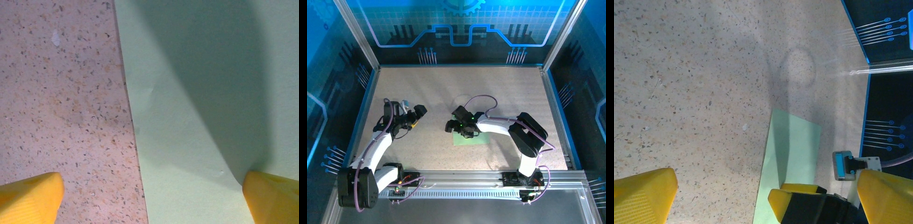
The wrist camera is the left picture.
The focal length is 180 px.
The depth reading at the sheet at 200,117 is 9.5 centimeters.
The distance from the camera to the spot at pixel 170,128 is 10.4 centimeters.
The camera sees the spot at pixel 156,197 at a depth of 12.1 centimeters.
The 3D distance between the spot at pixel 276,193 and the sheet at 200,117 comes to 4.4 centimeters.
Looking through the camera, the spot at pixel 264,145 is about 8.5 centimeters away.
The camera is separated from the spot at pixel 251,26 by 7.6 centimeters.
